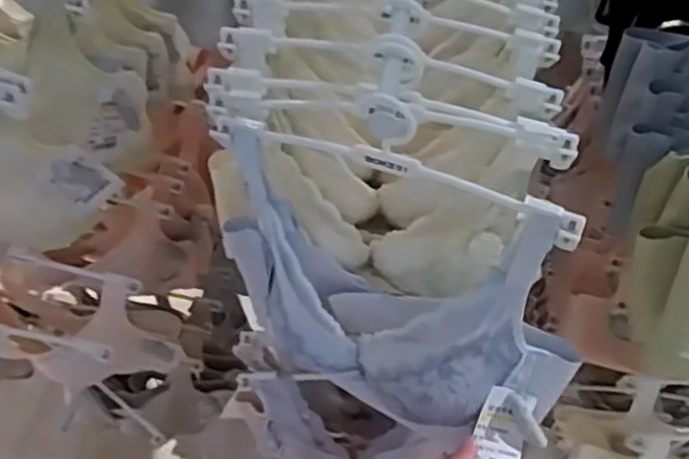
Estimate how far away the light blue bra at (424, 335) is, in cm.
54.0
